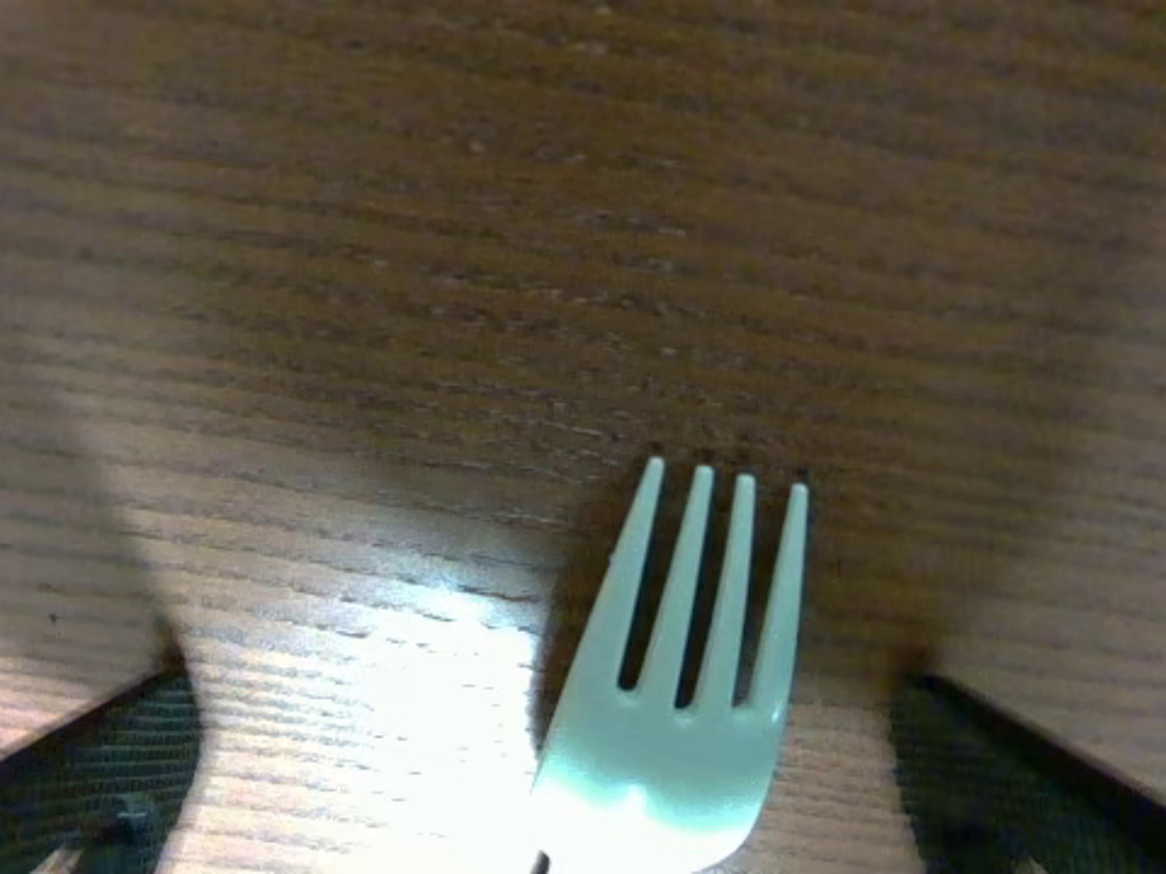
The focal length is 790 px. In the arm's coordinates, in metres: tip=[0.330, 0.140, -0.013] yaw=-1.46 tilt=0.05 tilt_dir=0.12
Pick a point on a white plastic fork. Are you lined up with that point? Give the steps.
White plastic fork: at (657, 768)
Going straight down, the gripper lands at: (527, 716)
Error right in the picture ~ 0.014 m
Error up in the picture ~ 0.003 m
Picture right, in the arm's axes = (cos(yaw), sin(yaw)) = (cos(-1.46), sin(-1.46)) = (0.111, -0.994)
Picture up, in the arm's axes = (-sin(yaw), cos(yaw)) = (0.994, 0.111)
Move = error right * picture right + error up * picture up = 0.014 * (0.111, -0.994) + 0.003 * (0.994, 0.111) = (0.005, -0.014) m
Goal = tip + move = (0.330, 0.140) + (0.005, -0.014) = (0.335, 0.126) m
Length of the move = sqrt(0.005**2 + (-0.014)**2) = 0.015 m
Lined up (within 0.02 m)? 0.015 < 0.02, so yes
